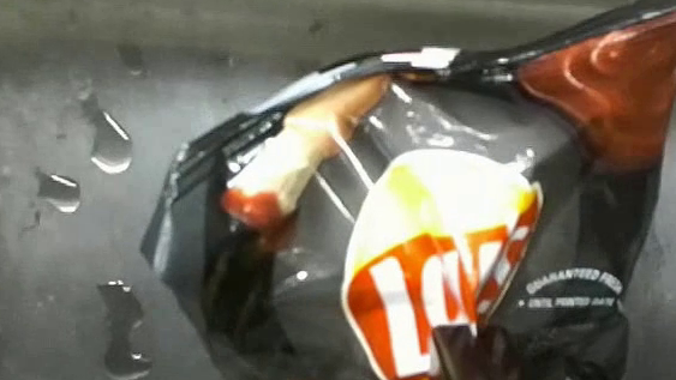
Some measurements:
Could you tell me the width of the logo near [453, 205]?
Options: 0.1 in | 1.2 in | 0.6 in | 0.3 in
1.2 in
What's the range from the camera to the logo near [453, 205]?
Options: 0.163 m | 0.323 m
0.163 m
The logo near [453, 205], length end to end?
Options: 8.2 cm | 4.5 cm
4.5 cm
